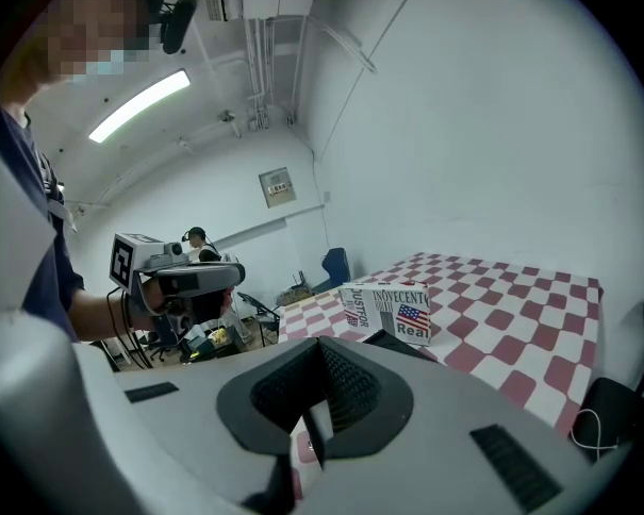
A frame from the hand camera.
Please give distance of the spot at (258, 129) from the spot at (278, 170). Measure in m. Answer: Roughly 0.83 metres in a straight line.
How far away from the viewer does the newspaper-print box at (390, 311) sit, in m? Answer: The camera is 0.39 metres from the newspaper-print box at (390, 311).
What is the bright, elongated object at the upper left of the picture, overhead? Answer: A ceiling light
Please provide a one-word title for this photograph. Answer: Workspace
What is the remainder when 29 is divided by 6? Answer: Five
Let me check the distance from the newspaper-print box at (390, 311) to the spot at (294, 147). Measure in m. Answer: Close to 2.79 metres.
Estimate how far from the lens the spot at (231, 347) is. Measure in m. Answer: Somewhere near 1.20 metres.
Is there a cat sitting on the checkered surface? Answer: No, there is no cat on the checkered surface.
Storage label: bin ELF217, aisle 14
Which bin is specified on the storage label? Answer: ELF217
